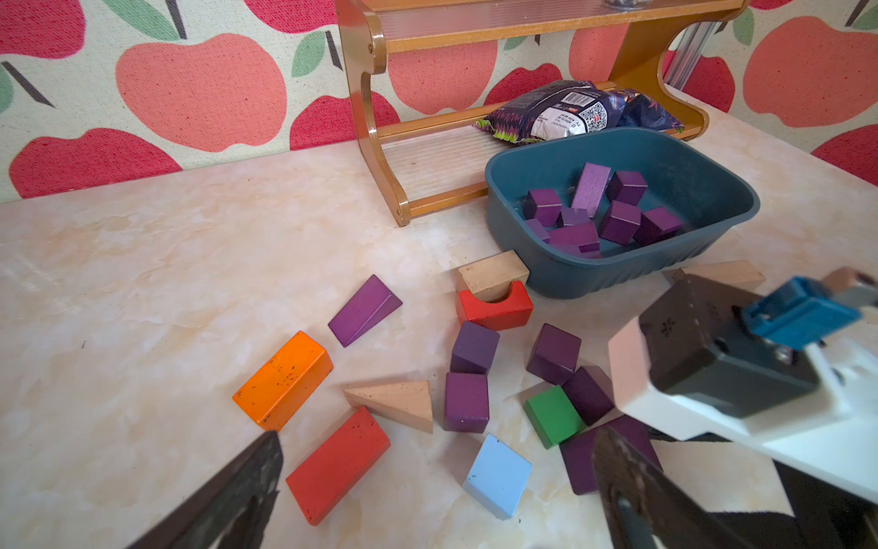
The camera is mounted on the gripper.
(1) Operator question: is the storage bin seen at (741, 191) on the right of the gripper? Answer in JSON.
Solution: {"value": true}
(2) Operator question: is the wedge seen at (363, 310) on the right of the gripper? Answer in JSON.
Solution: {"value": false}
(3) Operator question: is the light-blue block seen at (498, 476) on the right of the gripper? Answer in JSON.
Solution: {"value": true}
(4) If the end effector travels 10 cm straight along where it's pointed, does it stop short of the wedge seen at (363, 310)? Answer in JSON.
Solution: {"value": true}
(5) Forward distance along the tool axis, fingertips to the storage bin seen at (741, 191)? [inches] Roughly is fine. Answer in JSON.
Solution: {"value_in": 9}
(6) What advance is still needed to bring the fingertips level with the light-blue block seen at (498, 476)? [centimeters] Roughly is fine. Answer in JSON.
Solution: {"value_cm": 5}
